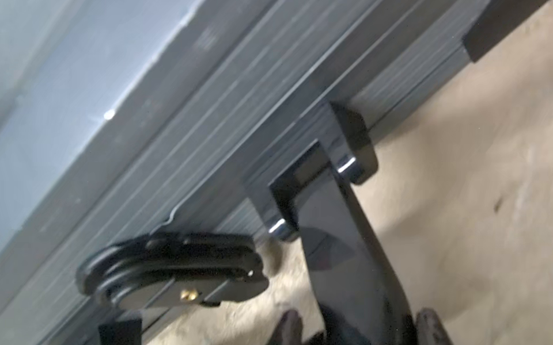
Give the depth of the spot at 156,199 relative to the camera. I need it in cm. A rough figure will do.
Close to 11 centimetres.
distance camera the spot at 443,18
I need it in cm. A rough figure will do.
It's roughly 9 centimetres from the lens.
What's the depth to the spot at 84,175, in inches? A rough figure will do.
Maybe 4 inches.
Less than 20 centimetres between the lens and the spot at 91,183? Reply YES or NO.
YES
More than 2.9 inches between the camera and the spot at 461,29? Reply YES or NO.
YES
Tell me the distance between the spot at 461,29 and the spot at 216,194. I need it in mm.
Straight line: 81 millimetres.
